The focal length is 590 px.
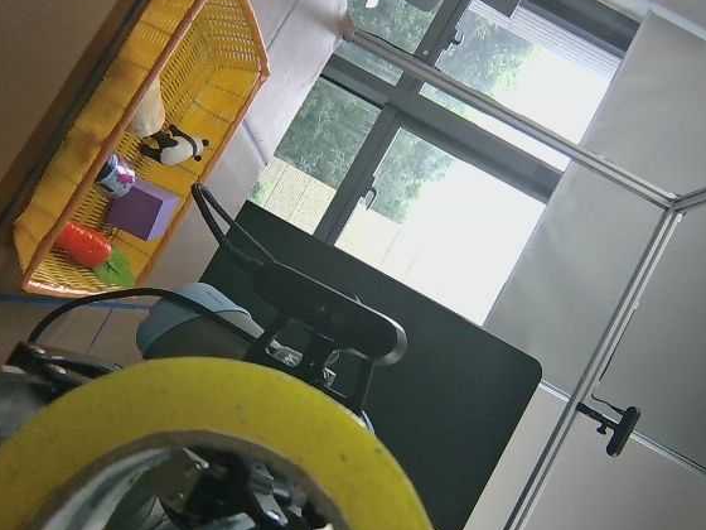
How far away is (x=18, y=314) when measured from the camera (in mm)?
708

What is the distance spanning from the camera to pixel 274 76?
3.743 feet

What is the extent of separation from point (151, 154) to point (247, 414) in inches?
27.76

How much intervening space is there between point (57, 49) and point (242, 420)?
53.0 cm

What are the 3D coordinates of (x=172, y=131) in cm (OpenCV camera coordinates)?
(-24.8, -18.2, 80.4)

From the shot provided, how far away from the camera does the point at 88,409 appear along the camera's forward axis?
12.9cm

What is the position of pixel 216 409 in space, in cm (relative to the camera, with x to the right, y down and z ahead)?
(-3.1, 3.2, 13.2)

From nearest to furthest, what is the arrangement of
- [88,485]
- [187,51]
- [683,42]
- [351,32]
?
[88,485] → [187,51] → [351,32] → [683,42]

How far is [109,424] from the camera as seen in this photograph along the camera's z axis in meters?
0.128

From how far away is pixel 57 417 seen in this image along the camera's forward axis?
0.417ft

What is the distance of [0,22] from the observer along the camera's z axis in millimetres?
462

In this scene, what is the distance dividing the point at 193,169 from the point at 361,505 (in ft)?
2.588

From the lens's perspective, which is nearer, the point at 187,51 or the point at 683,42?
the point at 187,51

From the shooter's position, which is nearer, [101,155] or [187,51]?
[101,155]

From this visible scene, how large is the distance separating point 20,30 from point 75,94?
112 mm

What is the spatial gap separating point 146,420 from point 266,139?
123.9 centimetres

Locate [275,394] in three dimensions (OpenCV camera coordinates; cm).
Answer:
(-1.8, 2.9, 13.4)

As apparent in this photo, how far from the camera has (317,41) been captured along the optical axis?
1284 mm

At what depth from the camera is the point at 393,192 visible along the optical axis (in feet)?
9.394

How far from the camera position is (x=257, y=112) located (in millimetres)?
1162

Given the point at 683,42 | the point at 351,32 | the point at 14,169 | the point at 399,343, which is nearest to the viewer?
the point at 399,343

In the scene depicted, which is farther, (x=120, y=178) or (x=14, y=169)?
(x=120, y=178)

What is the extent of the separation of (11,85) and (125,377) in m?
0.485
